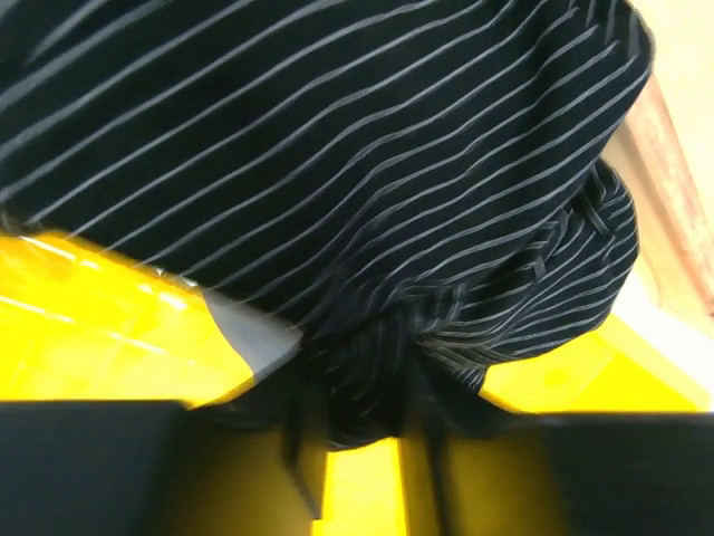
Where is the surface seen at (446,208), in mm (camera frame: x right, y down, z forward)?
(22, -18, 118)

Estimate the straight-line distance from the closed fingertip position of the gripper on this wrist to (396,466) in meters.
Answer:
0.161

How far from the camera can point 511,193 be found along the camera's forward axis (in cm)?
12.1

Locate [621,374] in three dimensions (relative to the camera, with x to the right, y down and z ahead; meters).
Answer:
(0.171, 0.067, 0.291)

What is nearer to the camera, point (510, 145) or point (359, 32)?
point (359, 32)

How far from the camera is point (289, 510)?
0.230 feet

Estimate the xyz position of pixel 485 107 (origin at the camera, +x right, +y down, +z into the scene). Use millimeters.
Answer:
(30, -42, 110)

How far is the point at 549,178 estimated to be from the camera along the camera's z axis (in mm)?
120

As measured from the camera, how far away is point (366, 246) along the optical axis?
113 millimetres

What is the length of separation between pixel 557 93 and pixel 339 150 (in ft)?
0.199

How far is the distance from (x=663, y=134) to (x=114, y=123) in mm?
190

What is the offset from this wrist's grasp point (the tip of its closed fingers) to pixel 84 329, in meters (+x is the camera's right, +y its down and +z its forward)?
(-0.110, 0.004, 0.022)

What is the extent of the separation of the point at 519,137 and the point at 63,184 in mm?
106

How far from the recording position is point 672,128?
0.173m

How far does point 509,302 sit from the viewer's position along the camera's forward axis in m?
0.133

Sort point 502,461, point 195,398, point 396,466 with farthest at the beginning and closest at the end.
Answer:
1. point 396,466
2. point 195,398
3. point 502,461

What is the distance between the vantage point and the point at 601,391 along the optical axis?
298 millimetres

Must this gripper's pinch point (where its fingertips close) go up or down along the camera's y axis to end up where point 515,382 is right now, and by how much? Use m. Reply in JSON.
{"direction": "down", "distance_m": 0.050}

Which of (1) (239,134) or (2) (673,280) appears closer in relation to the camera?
(1) (239,134)

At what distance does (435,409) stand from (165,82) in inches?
3.04

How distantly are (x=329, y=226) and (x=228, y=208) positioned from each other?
0.92 inches

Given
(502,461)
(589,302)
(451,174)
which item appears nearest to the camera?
(502,461)

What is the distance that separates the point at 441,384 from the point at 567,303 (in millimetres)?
85

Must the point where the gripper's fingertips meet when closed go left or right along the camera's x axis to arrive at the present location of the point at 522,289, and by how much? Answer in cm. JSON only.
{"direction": "right", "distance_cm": 4.9}

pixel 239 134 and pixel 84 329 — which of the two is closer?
pixel 239 134

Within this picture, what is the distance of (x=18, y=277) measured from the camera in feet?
0.508

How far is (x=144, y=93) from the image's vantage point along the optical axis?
3.21 inches
